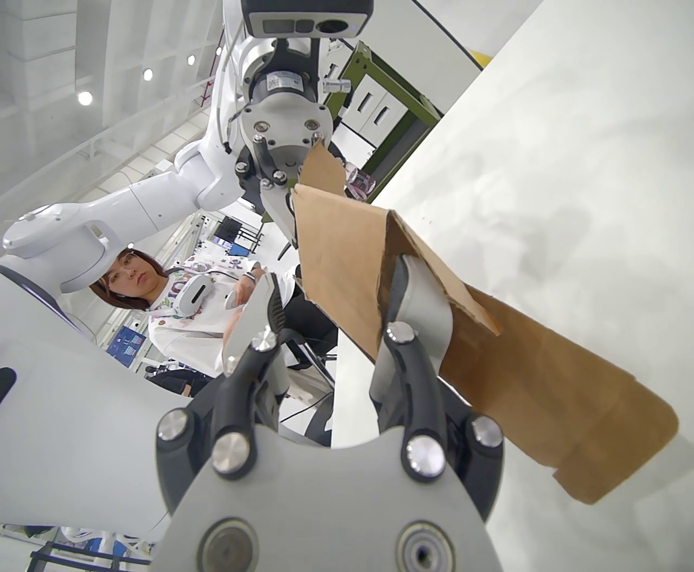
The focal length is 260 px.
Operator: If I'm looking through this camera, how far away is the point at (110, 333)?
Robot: Depth: 411.3 cm.
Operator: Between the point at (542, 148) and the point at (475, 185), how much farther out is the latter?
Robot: The point at (475, 185) is farther by 6.7 cm.
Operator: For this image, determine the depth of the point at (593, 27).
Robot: Roughly 23.6 cm from the viewpoint.
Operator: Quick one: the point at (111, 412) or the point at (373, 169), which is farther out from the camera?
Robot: The point at (373, 169) is further.
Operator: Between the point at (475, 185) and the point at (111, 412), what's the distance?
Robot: Somewhere around 57.1 cm.
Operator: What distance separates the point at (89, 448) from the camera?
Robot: Its depth is about 29.0 cm.
